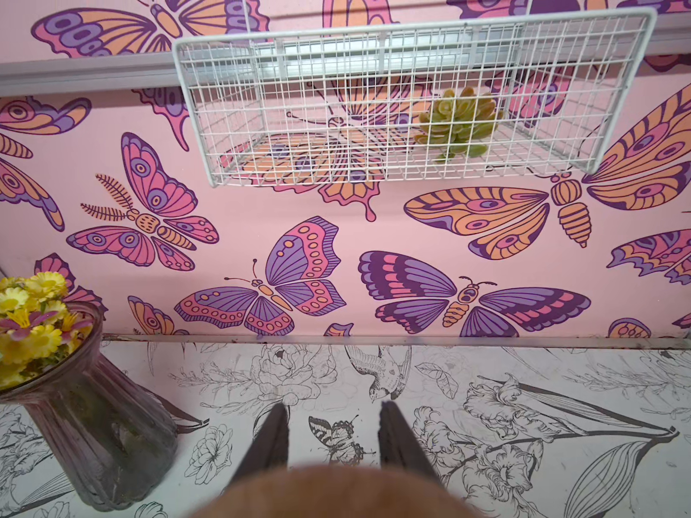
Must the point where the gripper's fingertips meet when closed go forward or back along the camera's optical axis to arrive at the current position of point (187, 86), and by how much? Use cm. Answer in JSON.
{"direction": "forward", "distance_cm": 7.6}

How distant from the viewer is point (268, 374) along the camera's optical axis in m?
0.459

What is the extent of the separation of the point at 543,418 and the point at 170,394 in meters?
0.530

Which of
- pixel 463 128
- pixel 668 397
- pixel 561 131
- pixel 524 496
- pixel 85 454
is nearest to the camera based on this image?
pixel 463 128

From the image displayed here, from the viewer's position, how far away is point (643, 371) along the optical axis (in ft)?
1.499

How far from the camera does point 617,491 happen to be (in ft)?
1.115

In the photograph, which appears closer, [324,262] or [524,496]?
[524,496]

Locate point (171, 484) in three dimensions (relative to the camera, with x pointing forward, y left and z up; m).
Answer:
(0.343, 0.209, -0.251)

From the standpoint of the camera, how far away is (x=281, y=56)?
280 mm

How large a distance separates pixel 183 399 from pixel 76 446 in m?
0.161

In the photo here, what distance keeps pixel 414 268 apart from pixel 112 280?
512mm

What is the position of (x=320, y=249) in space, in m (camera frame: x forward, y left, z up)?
(0.450, 0.040, 0.014)

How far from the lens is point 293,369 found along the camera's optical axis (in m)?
0.466

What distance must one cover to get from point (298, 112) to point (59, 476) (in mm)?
512

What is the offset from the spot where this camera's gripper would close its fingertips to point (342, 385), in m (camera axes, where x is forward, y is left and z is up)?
(0.348, 0.002, -0.129)

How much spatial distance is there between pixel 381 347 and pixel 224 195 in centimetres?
33.5

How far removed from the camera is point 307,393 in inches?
17.03

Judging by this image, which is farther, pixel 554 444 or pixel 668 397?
pixel 668 397

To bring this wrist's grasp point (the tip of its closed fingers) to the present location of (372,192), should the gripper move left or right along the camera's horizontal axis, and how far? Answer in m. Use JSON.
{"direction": "right", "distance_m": 0.040}

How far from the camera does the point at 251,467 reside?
0.223ft

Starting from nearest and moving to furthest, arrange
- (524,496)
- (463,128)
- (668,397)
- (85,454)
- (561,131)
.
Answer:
(463,128), (85,454), (524,496), (561,131), (668,397)

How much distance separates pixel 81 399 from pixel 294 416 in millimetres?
241

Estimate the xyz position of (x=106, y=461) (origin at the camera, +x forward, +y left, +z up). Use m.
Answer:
(0.292, 0.247, -0.195)

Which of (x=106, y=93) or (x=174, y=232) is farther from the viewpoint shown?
(x=174, y=232)

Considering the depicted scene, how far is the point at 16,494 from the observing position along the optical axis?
1.096 feet

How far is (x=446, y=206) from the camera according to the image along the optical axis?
0.411 m

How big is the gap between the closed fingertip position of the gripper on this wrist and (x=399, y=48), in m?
0.307
